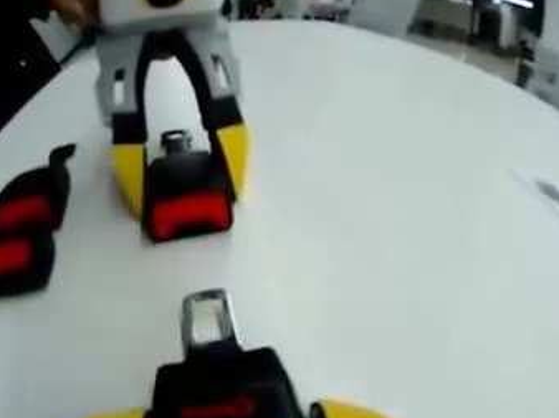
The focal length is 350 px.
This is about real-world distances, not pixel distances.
### Let me check the distance from the point at (12, 200) to the point at (424, 98). No need to be exact.
roughly 0.53 m

### Seen from the camera, which is farther off, the point at (68, 299) or the point at (341, 42)?
the point at (341, 42)

### How much further from the lens than the point at (133, 184) is the point at (424, 98)? No need to be exact.
The gap is 0.29 m.

### Please report the distance between the lens and the point at (503, 124). No need to be exact.
0.46 m from the camera.

### Nearer to camera: the point at (12, 200), or the point at (267, 2)?
The closer one is the point at (12, 200).

### Find the distance between the point at (267, 2) and the point at (503, 124). No need to be exact.
It comes to 5.58 m.

